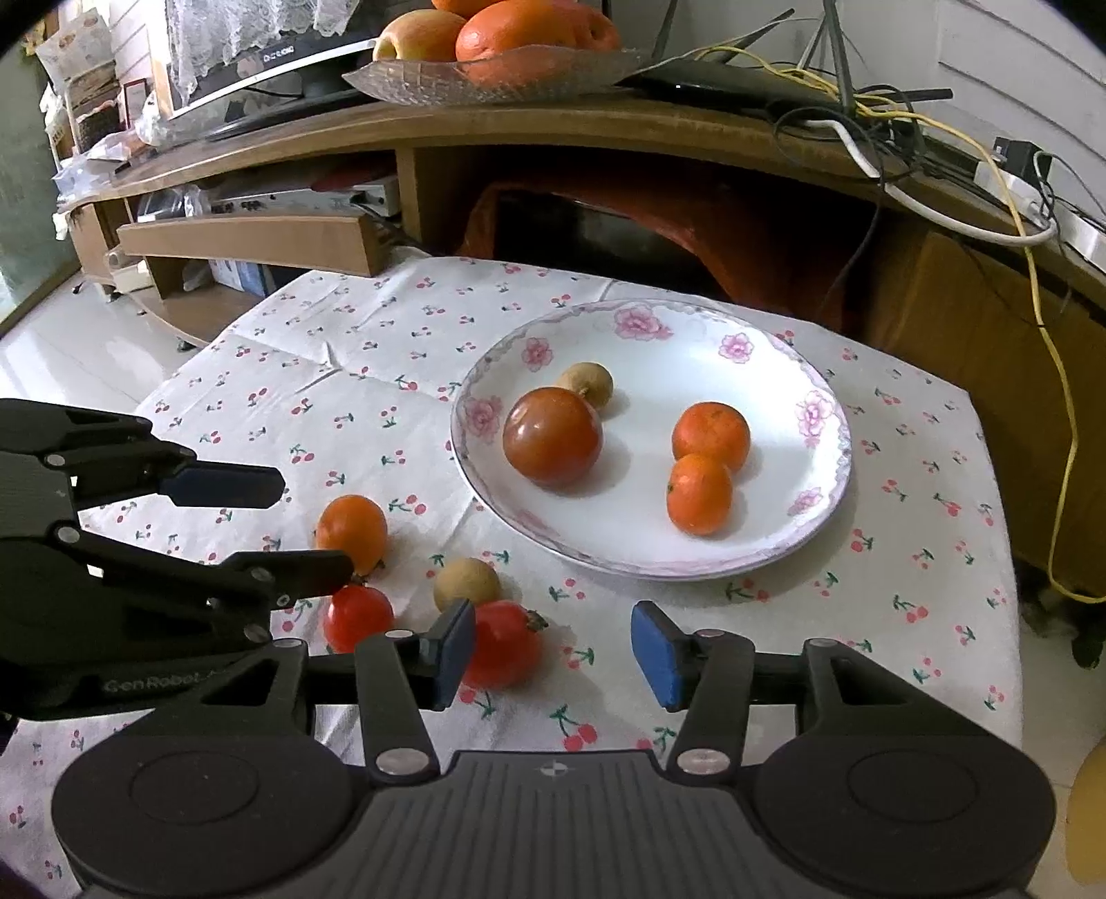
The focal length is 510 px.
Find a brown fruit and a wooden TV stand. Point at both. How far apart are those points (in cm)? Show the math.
Brown fruit: pixel (467, 585), depth: about 18.3 cm
Wooden TV stand: pixel (623, 132), depth: about 26.9 cm
Offset across the image: about 27.3 cm
Depth offset = 26.9 - 18.3 = 8.6 cm
Total distance = sqrt(offset across the image^2 + depth offset^2) = sqrt(27.3^2 + 8.6^2) = 28.6 cm
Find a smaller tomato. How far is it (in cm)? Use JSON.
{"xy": [357, 616], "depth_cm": 15.9}
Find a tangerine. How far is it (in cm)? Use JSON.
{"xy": [351, 527], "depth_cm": 19.7}
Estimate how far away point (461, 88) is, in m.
0.27
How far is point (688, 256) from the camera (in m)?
0.39
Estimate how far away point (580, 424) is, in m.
0.21
